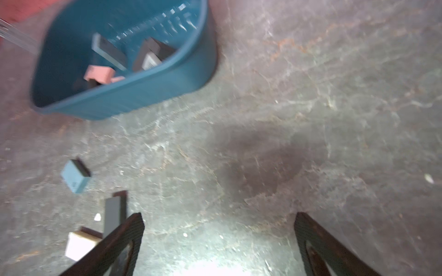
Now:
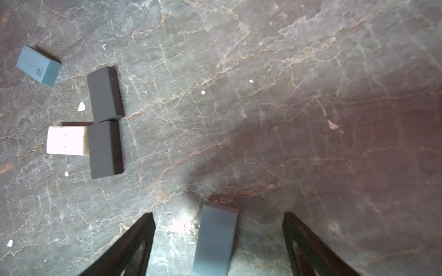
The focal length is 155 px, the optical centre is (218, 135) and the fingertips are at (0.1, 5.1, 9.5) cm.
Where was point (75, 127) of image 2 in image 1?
[89, 240]
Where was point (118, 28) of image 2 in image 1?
[134, 161]
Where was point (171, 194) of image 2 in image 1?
out of view
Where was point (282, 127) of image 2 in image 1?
out of view
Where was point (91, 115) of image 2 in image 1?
[102, 227]
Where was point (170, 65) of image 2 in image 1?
[164, 203]
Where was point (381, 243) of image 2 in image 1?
out of view
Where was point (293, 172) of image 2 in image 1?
out of view
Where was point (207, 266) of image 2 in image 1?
out of view
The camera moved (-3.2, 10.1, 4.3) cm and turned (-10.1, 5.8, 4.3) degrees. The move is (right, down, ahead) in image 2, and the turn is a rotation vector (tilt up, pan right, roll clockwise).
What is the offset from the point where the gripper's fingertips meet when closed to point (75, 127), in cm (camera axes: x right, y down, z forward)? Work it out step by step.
Same point in image 1: (89, 240)
Lens distortion: small, but non-square pixels can throw off triangulation
Depth by eye ≈ 14.1 cm
Right of the camera = (x − centre x) × depth ÷ focal length = (75 − 218) × 14.1 ÷ 155 = -13.0 cm
Down from the camera = (y − centre y) × depth ÷ focal length = (127 − 135) × 14.1 ÷ 155 = -0.7 cm
Offset = (right, down, depth) − fingertips = (-13.0, -0.7, 14.1) − (0.1, 5.1, 9.5) = (-13.1, -5.8, 4.6) cm
Would the fingertips close on that exact spot? no
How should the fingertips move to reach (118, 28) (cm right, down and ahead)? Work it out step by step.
Same point in image 1: (134, 161)
Lens distortion: small, but non-square pixels can throw off triangulation
Depth by eye ≈ 14.9 cm
Right of the camera ≈ -9.6 cm
Down from the camera ≈ -9.6 cm
Offset = (right, down, depth) − fingertips = (-9.6, -9.6, 14.9) − (0.1, 5.1, 9.5) = (-9.7, -14.7, 5.4) cm
Would the fingertips close on that exact spot? no
